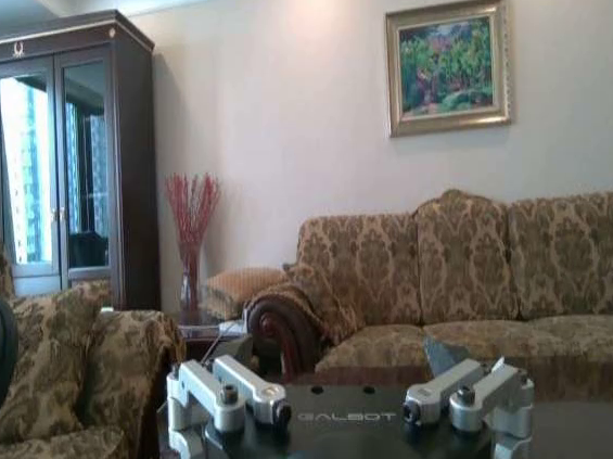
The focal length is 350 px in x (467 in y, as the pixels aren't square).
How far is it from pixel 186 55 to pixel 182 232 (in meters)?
1.048

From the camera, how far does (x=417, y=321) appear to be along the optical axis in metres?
1.985

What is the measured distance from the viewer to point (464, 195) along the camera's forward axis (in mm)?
2211

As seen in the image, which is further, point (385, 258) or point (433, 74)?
point (433, 74)

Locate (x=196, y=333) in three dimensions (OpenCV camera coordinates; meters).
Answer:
(-0.565, 0.405, 1.837)

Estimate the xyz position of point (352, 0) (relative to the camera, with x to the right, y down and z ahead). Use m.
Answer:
(0.328, -1.223, 2.488)

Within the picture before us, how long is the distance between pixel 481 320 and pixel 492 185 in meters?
0.757

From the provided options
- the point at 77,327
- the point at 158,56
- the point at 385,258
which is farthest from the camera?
the point at 158,56

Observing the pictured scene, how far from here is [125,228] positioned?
2.390m

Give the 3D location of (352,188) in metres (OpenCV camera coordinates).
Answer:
(0.323, -0.217, 2.458)

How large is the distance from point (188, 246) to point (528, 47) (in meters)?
2.506

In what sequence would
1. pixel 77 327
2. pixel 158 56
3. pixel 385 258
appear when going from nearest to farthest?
pixel 77 327
pixel 385 258
pixel 158 56

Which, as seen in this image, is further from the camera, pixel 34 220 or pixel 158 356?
pixel 34 220

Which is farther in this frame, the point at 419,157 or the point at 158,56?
the point at 158,56

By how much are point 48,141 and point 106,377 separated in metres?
1.921

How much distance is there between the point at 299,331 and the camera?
1.601m

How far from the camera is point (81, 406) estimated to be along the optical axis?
3.671 feet

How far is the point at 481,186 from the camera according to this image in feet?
7.517

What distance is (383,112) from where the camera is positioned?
2.430 meters

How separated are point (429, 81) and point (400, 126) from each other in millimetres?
292

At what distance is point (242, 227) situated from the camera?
2.602m

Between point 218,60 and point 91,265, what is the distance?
4.629 ft

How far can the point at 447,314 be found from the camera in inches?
76.80
